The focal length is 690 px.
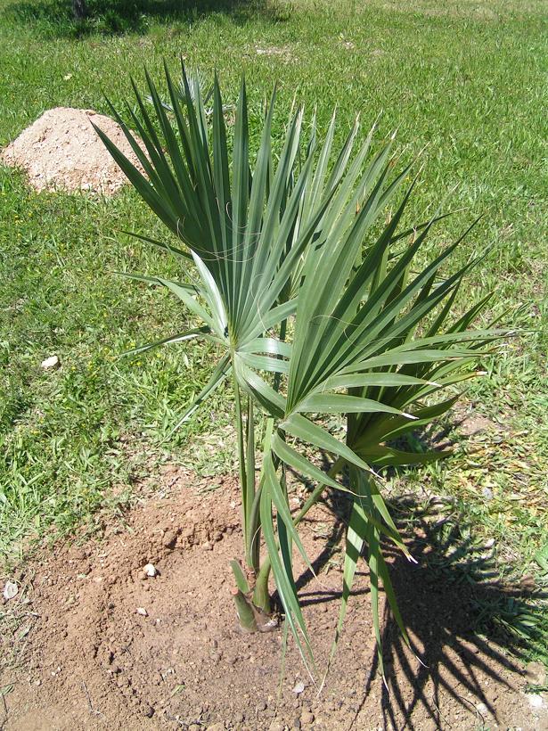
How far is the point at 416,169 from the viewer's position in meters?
5.47

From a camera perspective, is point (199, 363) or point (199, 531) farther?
point (199, 363)

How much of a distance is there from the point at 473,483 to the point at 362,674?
1030 millimetres

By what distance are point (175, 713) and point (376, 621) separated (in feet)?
3.04

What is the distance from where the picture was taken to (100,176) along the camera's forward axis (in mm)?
5137

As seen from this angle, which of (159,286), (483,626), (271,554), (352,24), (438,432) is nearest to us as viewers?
(271,554)

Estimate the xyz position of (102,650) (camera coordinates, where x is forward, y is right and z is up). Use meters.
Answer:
(2.41, -0.59, -0.99)

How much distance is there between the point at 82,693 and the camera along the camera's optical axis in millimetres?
2297

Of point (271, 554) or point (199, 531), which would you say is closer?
point (271, 554)

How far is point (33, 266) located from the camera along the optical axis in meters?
4.25

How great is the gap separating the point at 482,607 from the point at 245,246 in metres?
1.63

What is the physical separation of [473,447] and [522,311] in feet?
3.64

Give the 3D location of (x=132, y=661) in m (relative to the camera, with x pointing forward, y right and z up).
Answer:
(2.39, -0.49, -1.02)

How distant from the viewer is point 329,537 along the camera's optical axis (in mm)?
2775

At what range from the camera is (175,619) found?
2.51 metres

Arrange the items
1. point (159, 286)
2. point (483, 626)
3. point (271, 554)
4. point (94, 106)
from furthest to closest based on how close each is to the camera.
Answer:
point (94, 106)
point (159, 286)
point (483, 626)
point (271, 554)

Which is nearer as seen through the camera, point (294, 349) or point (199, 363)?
point (294, 349)

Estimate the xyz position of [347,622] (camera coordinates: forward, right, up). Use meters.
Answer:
(2.48, 0.26, -0.92)

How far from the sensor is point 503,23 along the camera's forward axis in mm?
10805

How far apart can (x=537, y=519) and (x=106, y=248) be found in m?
2.98

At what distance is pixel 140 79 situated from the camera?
7496 millimetres

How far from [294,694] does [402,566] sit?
0.64m

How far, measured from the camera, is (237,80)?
725cm
